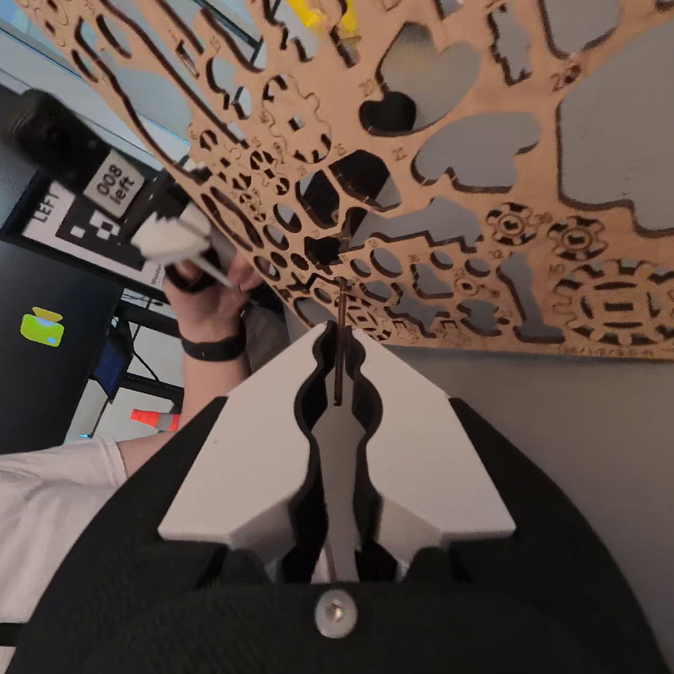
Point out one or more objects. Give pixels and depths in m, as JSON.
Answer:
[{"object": "thin wooden stick", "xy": [338, 368], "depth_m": 0.132}]

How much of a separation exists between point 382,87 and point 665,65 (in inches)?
4.70

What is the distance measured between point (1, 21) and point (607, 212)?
3284 mm

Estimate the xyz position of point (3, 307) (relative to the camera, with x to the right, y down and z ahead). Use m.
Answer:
(-1.275, -0.106, 1.450)

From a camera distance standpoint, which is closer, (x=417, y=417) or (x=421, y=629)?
(x=421, y=629)

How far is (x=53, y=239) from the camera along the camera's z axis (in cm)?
70.9

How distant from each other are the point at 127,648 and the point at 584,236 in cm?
11.1

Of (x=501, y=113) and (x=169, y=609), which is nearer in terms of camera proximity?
(x=169, y=609)

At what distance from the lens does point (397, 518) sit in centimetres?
6.6

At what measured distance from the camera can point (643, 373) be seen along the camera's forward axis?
4.07 inches

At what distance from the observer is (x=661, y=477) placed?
0.09 m

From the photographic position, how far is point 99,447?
39.6 cm

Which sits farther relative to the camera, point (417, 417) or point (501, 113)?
point (501, 113)

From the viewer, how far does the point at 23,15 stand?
7.122 ft

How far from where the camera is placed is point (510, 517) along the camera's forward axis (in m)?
0.06

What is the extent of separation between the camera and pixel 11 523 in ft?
0.96

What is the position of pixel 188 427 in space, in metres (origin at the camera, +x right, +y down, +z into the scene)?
(-0.034, 0.022, 0.086)

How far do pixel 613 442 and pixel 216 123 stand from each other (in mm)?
156
